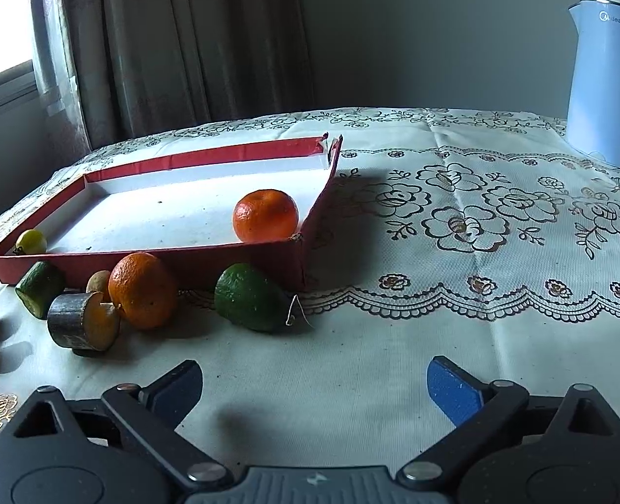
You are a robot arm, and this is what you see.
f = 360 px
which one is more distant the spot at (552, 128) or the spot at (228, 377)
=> spot at (552, 128)
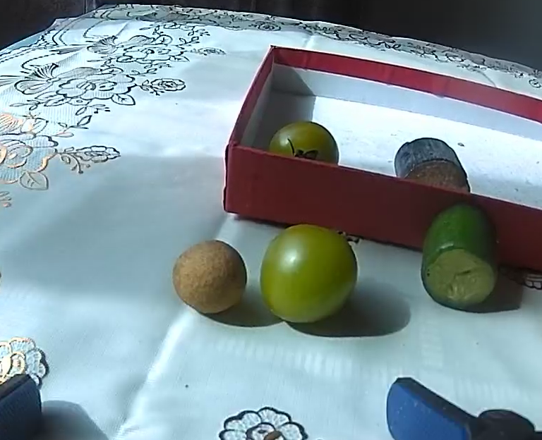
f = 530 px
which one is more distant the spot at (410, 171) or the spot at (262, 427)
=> spot at (410, 171)
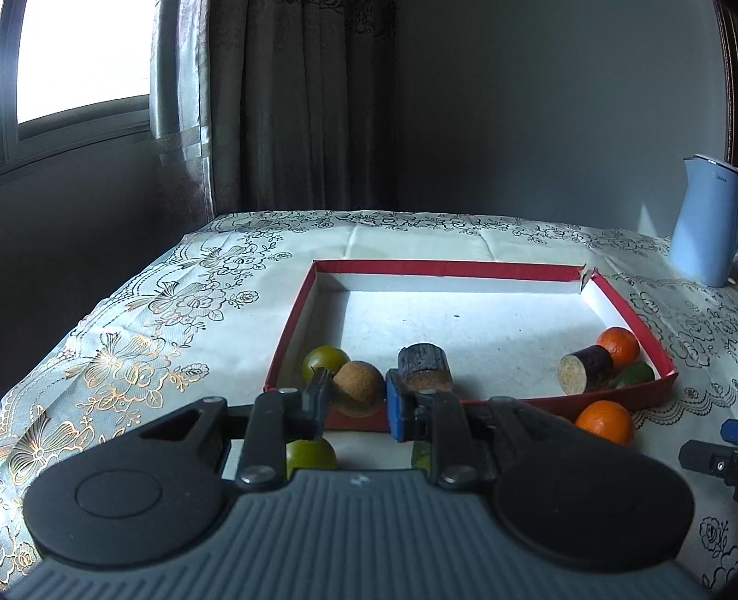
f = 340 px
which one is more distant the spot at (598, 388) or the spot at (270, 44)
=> spot at (270, 44)
